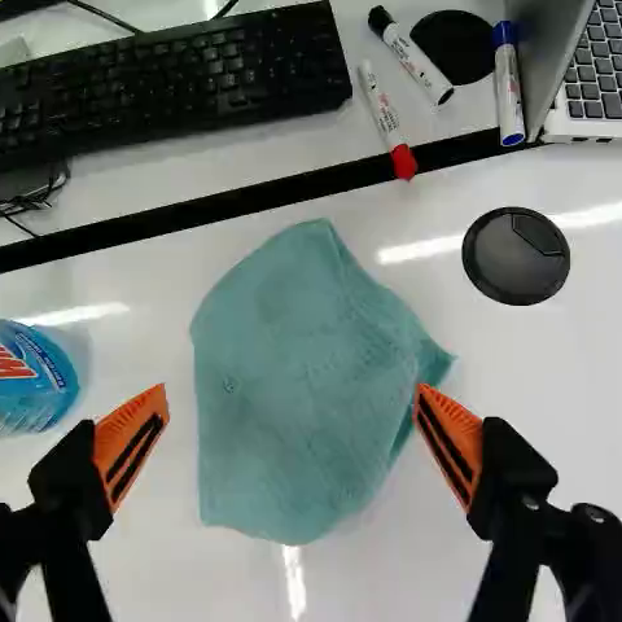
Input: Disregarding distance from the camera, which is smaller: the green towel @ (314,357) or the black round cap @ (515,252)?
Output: black round cap
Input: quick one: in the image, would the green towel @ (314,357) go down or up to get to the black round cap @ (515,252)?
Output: up
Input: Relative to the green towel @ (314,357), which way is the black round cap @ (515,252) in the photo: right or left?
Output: right
